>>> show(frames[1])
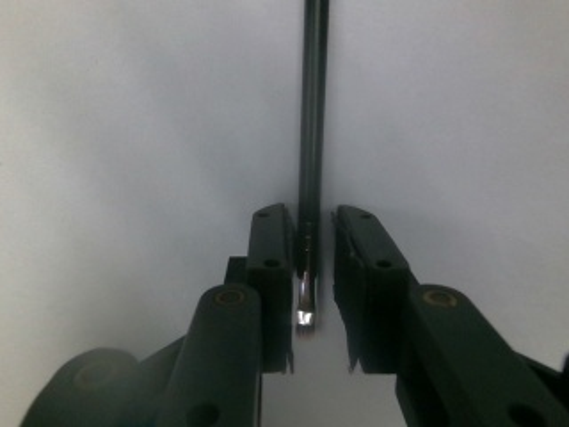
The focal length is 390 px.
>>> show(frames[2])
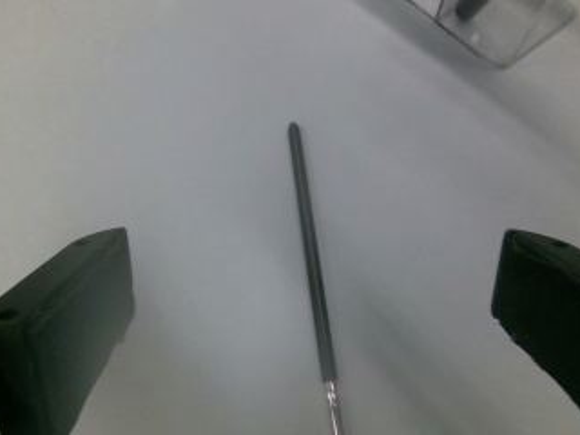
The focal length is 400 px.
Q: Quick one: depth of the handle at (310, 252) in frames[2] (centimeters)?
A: 16.5 centimetres.
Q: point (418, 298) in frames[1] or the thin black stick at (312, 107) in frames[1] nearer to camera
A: Point (418, 298) in frames[1].
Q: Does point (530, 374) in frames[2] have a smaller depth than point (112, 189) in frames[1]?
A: No.
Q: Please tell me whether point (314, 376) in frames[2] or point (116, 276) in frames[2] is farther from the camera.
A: Point (314, 376) in frames[2].
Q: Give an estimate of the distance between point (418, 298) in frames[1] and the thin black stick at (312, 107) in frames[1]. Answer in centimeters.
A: 5.3 centimetres.
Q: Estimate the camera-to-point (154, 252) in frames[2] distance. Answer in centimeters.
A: 17.2 centimetres.
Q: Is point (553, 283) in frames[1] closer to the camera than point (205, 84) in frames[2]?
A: Yes.
